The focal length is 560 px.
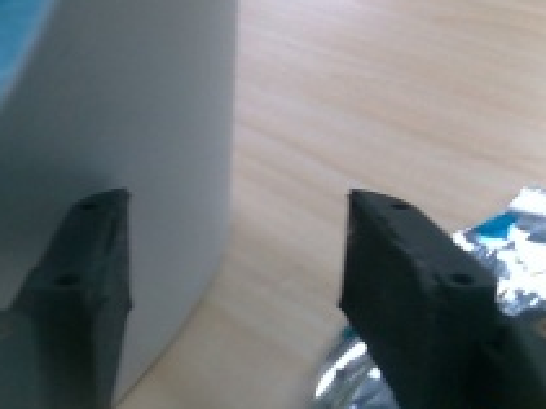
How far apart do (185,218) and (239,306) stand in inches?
1.74

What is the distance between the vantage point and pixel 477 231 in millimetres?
193

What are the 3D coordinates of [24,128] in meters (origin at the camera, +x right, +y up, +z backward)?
(-0.038, 0.012, -0.081)

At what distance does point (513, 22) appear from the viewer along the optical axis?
301 millimetres

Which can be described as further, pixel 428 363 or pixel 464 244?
pixel 464 244

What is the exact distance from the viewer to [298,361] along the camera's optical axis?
17.7 centimetres

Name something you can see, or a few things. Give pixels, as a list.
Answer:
- white wall [159, 84]

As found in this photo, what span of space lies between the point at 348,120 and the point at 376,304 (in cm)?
16.6

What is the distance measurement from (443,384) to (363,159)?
0.161 meters

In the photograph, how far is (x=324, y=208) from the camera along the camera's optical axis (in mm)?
216

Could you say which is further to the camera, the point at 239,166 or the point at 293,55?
the point at 293,55

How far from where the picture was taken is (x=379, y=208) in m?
0.095

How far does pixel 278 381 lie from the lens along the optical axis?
17.2 centimetres

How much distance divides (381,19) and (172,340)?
205 millimetres

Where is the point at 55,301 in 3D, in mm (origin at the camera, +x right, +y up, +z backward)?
(-28, -12, -69)

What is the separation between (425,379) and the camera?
0.258 ft

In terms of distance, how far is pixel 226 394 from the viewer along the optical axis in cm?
16.9

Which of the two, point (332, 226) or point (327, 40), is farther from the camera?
point (327, 40)
